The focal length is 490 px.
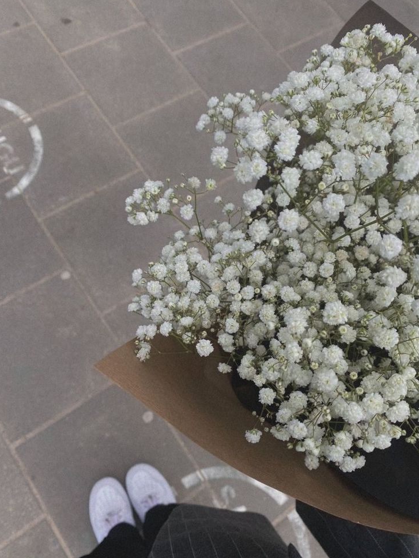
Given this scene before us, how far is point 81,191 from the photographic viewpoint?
219cm

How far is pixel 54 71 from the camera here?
2.39 m

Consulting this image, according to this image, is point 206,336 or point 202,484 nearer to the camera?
point 206,336

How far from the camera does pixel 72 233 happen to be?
2.11m

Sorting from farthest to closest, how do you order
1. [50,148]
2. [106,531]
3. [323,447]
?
[50,148]
[106,531]
[323,447]

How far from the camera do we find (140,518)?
1.90 meters

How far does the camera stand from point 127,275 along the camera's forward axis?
208 cm

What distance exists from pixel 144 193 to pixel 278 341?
39 cm

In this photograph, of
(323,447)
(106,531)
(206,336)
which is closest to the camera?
(323,447)

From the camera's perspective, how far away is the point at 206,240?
3.07 ft

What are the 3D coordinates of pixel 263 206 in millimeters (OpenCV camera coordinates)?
(98, -132, 883)

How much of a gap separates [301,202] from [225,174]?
5.01ft

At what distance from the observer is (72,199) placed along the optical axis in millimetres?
2169

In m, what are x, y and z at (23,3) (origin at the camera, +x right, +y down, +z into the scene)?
(-0.96, -1.42, 2.50)

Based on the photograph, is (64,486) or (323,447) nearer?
(323,447)

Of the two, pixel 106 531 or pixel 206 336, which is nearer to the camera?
pixel 206 336

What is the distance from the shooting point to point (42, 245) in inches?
81.7

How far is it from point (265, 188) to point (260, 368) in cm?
42

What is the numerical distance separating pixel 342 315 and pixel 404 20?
2.85m

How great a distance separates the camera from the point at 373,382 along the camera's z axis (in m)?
0.73

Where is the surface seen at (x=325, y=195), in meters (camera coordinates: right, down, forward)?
(0.20, -0.14, 0.83)

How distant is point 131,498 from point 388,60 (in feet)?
5.49

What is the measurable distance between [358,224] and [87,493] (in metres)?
1.49
